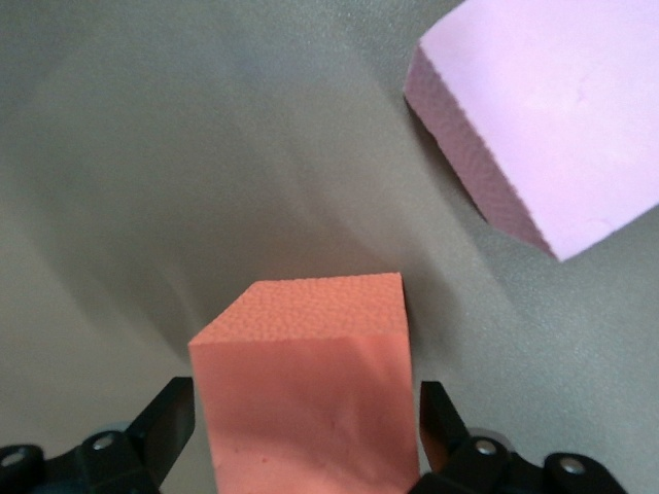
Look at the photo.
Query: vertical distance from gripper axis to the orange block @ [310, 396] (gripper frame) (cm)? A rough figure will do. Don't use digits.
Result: three centimetres up
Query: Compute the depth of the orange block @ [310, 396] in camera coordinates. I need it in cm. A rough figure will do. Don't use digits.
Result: ten centimetres
